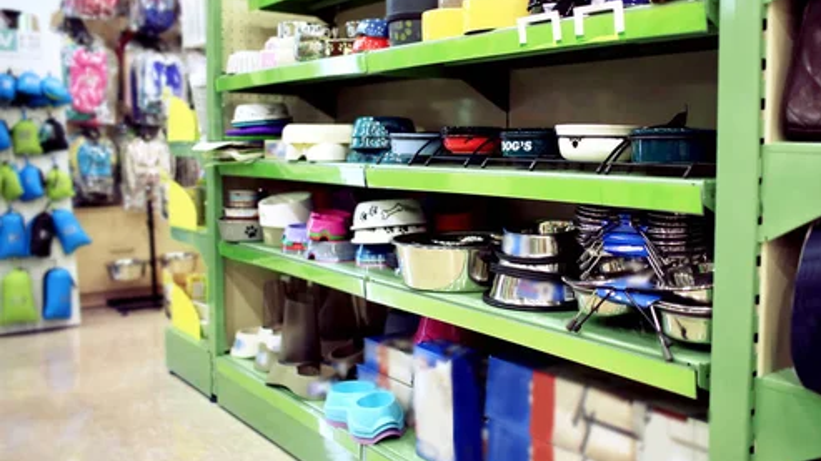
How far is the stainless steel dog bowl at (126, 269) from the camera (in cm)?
608.6
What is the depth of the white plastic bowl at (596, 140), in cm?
193.7
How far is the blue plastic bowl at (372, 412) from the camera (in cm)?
260.0
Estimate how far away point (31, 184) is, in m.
5.035
